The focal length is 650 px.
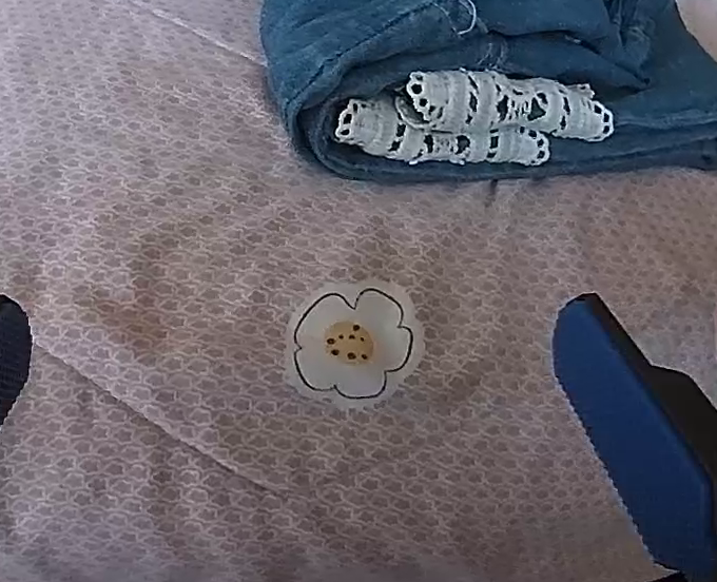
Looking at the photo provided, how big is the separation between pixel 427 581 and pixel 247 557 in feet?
0.147

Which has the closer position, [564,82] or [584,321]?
[584,321]

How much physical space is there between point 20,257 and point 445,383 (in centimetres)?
11.7

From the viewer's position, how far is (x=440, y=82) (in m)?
0.165

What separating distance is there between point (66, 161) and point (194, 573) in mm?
121

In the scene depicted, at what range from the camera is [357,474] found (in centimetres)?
15.8

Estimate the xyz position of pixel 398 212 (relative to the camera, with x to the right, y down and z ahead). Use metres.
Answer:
(0.011, -0.022, 0.183)

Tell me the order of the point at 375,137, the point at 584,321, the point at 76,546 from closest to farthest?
the point at 584,321 → the point at 76,546 → the point at 375,137

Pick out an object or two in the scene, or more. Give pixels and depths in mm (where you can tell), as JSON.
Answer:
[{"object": "pink strawberry-print bedspread", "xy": [77, 46], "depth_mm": 198}, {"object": "white lace hem", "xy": [472, 113]}]

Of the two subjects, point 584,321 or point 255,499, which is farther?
point 255,499

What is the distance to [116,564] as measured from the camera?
14.0 centimetres

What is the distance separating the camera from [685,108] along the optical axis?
199 millimetres

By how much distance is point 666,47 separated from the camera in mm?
226

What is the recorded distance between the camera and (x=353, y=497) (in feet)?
0.514

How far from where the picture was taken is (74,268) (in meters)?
0.161

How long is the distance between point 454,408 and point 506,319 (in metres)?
0.028

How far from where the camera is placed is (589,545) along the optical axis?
16.3 centimetres

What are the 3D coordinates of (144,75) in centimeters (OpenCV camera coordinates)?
(-7.0, -6.9, 19.6)
